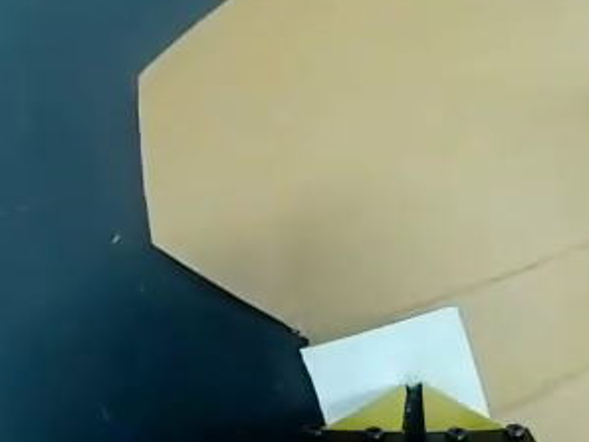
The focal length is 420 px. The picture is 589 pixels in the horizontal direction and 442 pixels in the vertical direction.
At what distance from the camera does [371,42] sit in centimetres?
14.9

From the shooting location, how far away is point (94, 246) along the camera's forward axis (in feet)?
0.432

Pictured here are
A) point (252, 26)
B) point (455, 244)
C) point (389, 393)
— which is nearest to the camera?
point (389, 393)

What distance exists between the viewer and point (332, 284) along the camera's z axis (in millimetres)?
122

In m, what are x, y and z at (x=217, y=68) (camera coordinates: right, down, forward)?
(-0.032, -0.056, 0.149)

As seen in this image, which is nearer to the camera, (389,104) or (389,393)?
(389,393)

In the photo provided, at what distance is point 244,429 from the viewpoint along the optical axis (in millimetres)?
111

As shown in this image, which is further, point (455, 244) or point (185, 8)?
point (185, 8)

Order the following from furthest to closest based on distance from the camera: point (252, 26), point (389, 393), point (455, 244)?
point (252, 26) → point (455, 244) → point (389, 393)

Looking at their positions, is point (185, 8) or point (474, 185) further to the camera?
point (185, 8)

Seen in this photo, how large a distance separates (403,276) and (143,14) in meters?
0.156

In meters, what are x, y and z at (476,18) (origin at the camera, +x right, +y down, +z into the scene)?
(0.073, -0.089, 0.153)

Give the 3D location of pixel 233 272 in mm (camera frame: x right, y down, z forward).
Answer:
(-19, 15, 125)

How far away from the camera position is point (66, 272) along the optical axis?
13.0cm

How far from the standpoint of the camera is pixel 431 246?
0.123 m

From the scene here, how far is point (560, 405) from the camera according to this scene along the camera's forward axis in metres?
0.104

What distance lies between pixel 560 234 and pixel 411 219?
0.175 feet

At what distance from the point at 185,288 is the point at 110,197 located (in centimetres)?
4.4

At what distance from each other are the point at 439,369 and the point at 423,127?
8.0cm

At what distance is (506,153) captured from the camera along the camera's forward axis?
0.431ft

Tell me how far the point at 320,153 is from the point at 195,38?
0.075m

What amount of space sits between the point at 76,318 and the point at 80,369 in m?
0.017

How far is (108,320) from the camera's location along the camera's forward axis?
0.124 m
